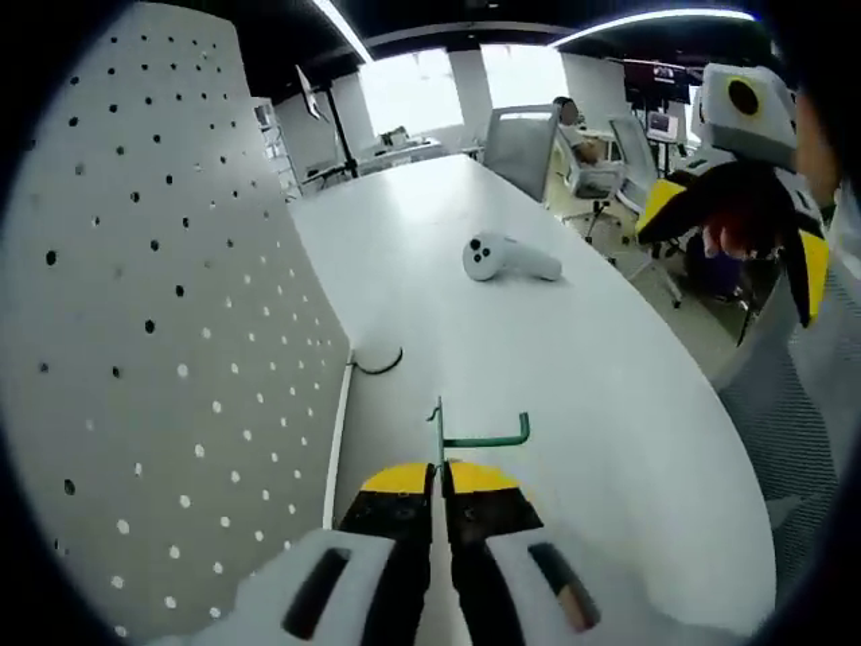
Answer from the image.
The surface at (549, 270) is 0.7 inches above the table.
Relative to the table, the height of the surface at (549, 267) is 0.8 inches.
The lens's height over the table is 8.0 inches.
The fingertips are 3.4 inches off the table.
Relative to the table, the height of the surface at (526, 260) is 1.1 inches.
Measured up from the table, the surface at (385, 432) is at 0.0 inches.
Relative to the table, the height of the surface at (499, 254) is 1.4 inches.
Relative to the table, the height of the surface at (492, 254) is 1.4 inches.
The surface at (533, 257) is 1.3 inches above the table.
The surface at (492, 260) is 1.1 inches above the table.
